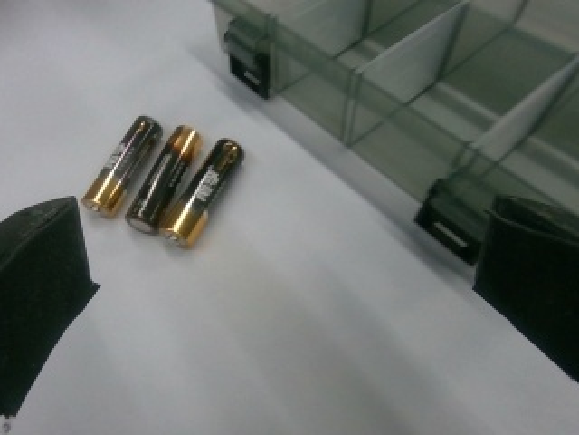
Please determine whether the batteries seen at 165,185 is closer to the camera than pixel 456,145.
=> no
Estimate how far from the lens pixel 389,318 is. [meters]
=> 0.141
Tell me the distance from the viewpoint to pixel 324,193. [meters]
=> 0.168
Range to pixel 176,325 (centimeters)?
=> 13.9
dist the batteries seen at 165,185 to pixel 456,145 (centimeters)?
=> 10.8
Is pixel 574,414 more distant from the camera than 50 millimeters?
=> yes
